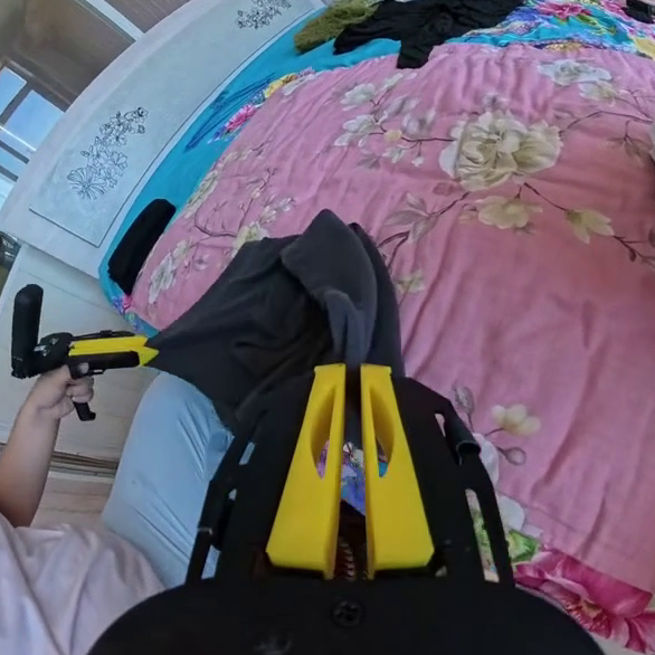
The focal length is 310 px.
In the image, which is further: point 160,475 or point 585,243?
point 160,475

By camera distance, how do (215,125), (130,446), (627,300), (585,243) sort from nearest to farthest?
(627,300), (585,243), (130,446), (215,125)

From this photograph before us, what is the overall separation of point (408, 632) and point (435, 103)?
63.2cm

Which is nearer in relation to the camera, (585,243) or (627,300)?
(627,300)

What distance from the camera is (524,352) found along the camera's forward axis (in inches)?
9.75

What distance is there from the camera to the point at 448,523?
57 millimetres

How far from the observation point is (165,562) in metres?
0.31

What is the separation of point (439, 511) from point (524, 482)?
22.2 cm

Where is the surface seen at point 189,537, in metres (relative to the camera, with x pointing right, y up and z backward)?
(-0.202, -0.287, -0.356)

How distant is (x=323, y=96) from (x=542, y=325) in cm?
71.7

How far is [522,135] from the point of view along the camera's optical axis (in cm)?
34.3

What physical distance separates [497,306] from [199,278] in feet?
1.72

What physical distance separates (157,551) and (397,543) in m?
0.44

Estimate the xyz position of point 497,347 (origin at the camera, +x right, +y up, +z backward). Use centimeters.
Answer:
(15.8, -1.5, -26.5)

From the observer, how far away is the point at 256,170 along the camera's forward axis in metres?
0.65

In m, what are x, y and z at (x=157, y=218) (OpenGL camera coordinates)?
(-0.507, 0.333, -0.843)

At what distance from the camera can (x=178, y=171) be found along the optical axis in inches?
39.57

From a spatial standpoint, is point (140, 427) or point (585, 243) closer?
point (585, 243)

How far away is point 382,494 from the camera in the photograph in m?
0.07

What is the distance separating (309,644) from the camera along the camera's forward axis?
34 millimetres

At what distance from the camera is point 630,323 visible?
0.20 meters

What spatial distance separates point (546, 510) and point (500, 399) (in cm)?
10.8

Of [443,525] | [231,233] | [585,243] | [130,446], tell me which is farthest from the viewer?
[231,233]
